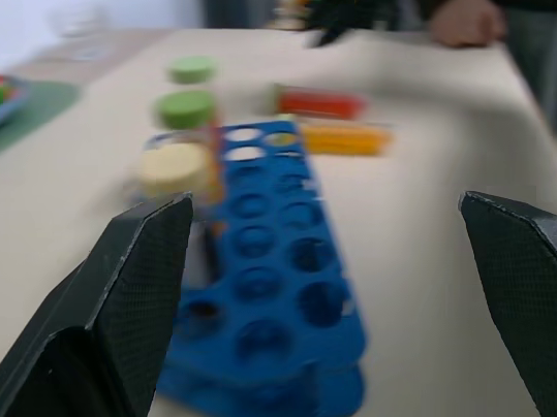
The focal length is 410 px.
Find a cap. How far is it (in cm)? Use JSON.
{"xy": [188, 70], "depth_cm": 29.3}
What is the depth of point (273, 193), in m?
0.285
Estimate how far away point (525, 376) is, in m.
0.074
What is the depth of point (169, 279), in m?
0.084
